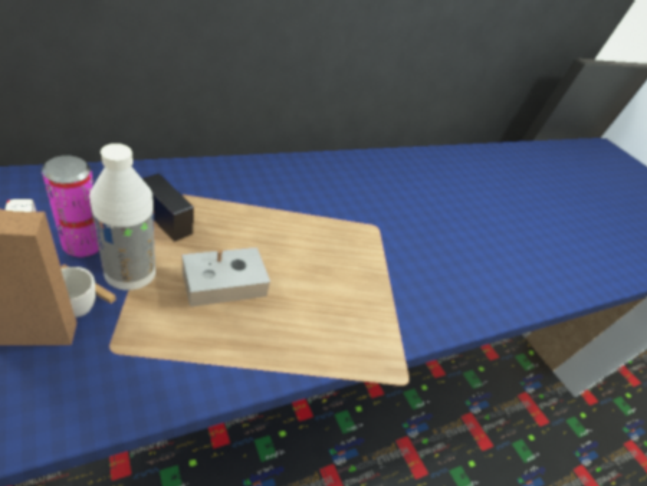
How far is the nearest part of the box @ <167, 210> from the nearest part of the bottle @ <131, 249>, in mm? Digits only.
49

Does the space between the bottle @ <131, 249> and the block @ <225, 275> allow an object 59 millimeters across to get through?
no

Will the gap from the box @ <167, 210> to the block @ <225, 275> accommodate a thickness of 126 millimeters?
no

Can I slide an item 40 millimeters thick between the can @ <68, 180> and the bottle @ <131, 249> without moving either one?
no

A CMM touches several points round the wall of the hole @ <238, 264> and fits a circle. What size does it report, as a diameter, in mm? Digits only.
23

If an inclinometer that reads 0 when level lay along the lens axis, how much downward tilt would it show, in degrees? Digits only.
41

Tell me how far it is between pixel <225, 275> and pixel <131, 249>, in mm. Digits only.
125

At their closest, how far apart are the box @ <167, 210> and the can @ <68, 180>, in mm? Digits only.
84

